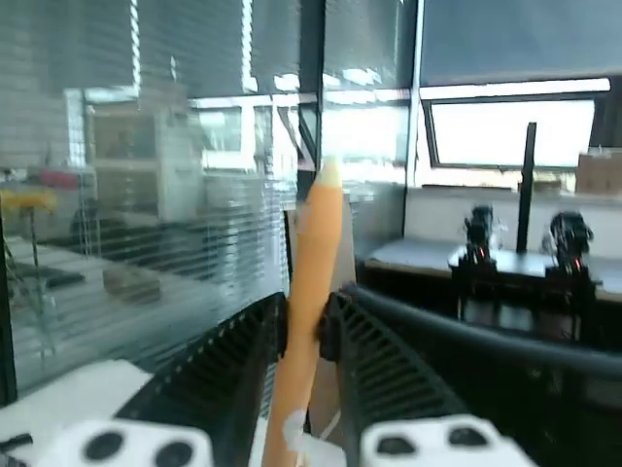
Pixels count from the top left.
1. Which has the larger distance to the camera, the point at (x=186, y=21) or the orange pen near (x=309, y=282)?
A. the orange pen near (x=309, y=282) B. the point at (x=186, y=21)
B
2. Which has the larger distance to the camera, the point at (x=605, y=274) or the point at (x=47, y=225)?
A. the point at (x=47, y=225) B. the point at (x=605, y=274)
B
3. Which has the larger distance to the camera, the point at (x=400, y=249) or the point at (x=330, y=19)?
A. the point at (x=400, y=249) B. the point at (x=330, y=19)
A
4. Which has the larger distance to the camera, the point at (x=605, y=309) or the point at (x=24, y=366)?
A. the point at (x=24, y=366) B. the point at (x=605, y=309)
B
